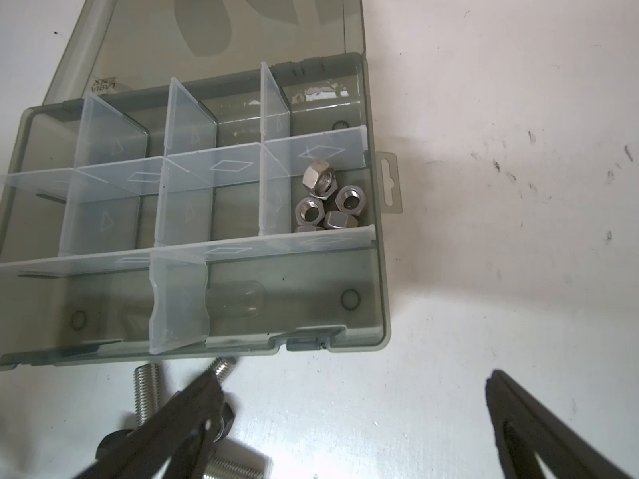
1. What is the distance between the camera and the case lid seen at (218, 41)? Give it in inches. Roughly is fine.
12 inches
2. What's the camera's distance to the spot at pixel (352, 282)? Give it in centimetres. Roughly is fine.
21 centimetres
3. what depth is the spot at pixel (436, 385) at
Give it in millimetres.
183 millimetres
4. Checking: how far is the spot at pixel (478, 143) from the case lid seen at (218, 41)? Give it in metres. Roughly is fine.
0.29 metres
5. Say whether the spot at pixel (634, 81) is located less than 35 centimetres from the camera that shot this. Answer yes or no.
yes
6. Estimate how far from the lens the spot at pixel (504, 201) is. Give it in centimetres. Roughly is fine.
20 centimetres
